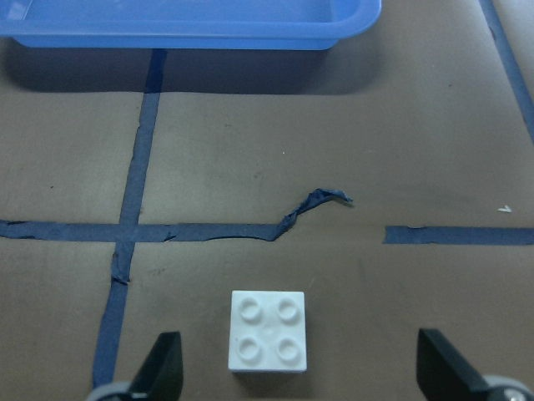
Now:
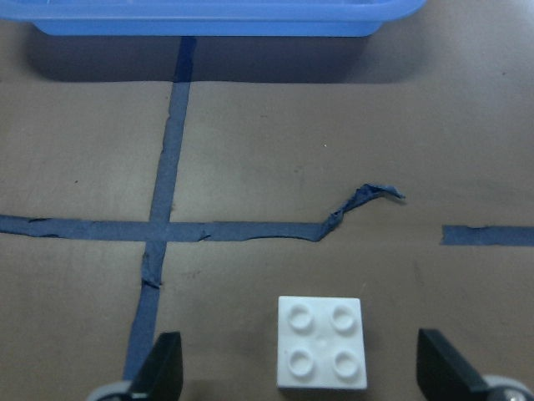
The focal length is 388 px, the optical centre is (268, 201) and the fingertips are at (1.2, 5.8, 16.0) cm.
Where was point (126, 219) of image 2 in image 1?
[98, 221]
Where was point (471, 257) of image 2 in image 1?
[409, 255]
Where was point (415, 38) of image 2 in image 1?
[371, 52]
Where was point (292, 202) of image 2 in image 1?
[251, 205]
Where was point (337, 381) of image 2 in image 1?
[280, 364]
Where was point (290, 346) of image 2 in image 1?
[240, 334]
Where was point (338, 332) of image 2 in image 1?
[283, 321]
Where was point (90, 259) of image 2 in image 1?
[64, 258]
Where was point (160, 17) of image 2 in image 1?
[131, 34]
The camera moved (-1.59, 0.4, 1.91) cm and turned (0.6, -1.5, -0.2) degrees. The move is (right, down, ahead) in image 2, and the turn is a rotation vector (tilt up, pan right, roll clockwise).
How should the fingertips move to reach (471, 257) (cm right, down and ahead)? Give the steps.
Same point in image 1: (409, 255)
Lens distortion: small
With the camera's turn undone = (409, 255) rotated by (-0.6, 1.5, 0.2) degrees = (421, 260)
Shift in x = 421 − 471 = -50 px
Pixels from centre = 421 − 268 = 153 px
Depth = (focal length × move right − pixels from centre × move ahead) / shift = (388 × (-1.59) − 153 × 1.91) / (-50) = (-616.92 − 292.23) / (-50) = -909.15 / (-50) = 18.2 cm
Right of the camera = (x − centre x) × depth / focal length = (471 − 268) × 18.2 / 388 = 9.5 cm
Down from the camera = (y − centre y) × depth / focal length = (257 − 201) × 18.2 / 388 = 2.6 cm
From the fingertips = (right, down, depth) − fingertips = (9.5, 2.6, 18.2) − (1.2, 5.8, 16.0) = (8.3, -3.2, 2.2) cm
Would the fingertips close on that exact spot? no
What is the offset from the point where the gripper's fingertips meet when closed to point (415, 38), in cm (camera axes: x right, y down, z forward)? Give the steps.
Same point in image 1: (371, 52)
Lens distortion: small
With the camera's turn undone = (371, 52) rotated by (-0.6, 1.5, 0.2) degrees = (382, 56)
Shift in x = 382 − 415 = -33 px
Pixels from centre = 382 − 268 = 114 px
Depth = (focal length × move right − pixels from centre × move ahead) / shift = (388 × (-1.59) − 114 × 1.91) / (-33) = (-616.92 − 217.74) / (-33) = -834.66 / (-33) = 25.3 cm
Right of the camera = (x − centre x) × depth / focal length = (415 − 268) × 25.3 / 388 = 9.6 cm
Down from the camera = (y − centre y) × depth / focal length = (38 − 201) × 25.3 / 388 = -10.6 cm
From the fingertips = (right, down, depth) − fingertips = (9.6, -10.6, 25.3) − (1.2, 5.8, 16.0) = (8.4, -16.4, 9.3) cm
Would the fingertips close on that exact spot? no
